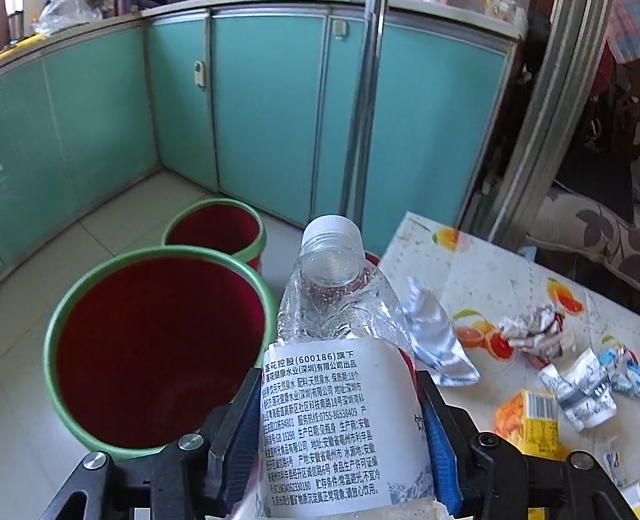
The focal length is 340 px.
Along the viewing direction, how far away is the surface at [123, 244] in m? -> The camera is 1.084 metres from the surface at [123, 244].
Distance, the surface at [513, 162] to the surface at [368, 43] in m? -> 0.341 metres or so.
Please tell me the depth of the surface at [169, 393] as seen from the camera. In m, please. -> Depth: 0.434 metres.
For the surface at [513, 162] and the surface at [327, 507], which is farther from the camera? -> the surface at [513, 162]
